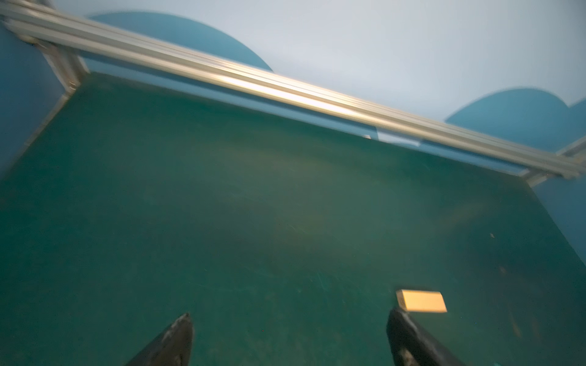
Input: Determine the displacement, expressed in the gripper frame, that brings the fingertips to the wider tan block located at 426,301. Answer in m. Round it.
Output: Move 0.22 meters to the right, 0.19 meters down and 0.15 meters forward.
